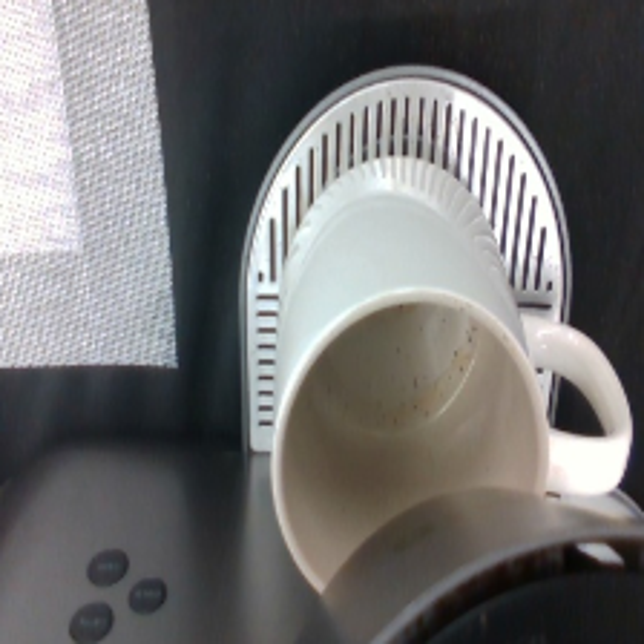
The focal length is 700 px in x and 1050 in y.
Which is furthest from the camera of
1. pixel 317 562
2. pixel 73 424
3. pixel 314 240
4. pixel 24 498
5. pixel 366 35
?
pixel 73 424

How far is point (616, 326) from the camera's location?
35.0cm

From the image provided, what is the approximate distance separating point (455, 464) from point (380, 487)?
1.30 inches

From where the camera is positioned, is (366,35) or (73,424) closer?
(366,35)

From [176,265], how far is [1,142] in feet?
0.281

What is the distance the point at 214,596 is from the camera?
0.943 ft

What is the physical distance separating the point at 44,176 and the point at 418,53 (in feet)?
0.577

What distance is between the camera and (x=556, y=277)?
31.7cm

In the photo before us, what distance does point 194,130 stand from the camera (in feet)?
1.058

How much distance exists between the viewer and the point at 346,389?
32.8cm

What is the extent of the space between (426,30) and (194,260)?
0.427 ft

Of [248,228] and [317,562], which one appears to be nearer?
[317,562]

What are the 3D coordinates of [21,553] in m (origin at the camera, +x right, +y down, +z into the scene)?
(-0.133, 0.066, 0.305)

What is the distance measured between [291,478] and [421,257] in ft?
0.238

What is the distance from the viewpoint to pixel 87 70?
31.6 cm

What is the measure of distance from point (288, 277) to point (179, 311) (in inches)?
3.10

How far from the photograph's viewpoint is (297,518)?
0.259 metres

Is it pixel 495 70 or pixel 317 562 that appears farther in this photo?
pixel 495 70

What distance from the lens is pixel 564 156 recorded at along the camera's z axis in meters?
0.325

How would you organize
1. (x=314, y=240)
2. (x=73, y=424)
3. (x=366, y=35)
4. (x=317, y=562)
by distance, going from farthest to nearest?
(x=73, y=424) > (x=366, y=35) > (x=314, y=240) > (x=317, y=562)

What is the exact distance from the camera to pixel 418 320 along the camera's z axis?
0.324 meters

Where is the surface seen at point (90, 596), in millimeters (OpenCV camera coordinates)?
(-97, 73, 287)

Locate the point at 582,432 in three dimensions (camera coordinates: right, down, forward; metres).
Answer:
(0.125, 0.036, 0.355)
